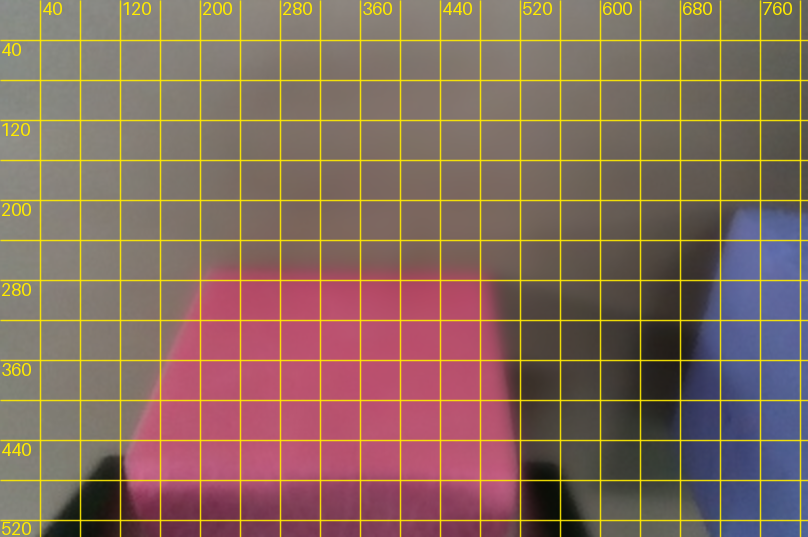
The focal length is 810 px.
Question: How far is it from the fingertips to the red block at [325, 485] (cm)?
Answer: Around 5 cm.

